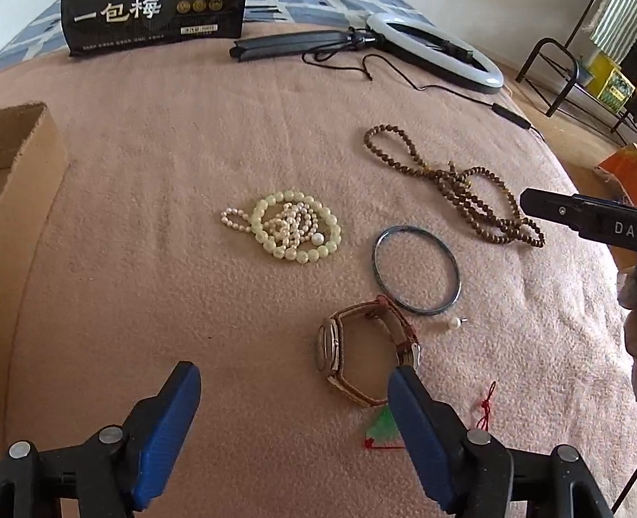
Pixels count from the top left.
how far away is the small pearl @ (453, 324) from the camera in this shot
20.8 centimetres.
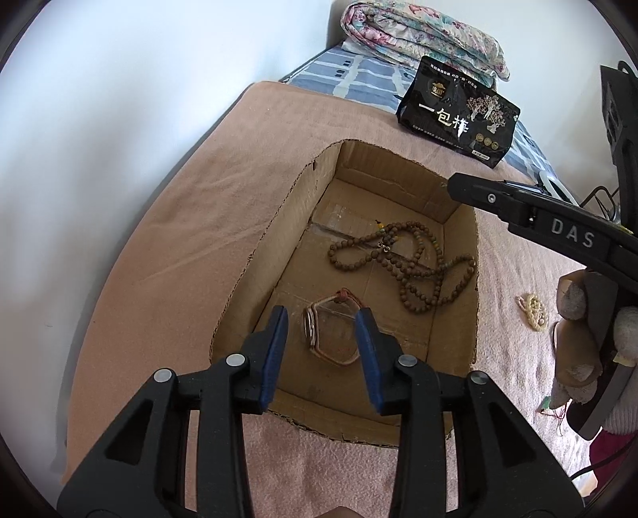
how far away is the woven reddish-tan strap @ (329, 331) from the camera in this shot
20.0 centimetres.
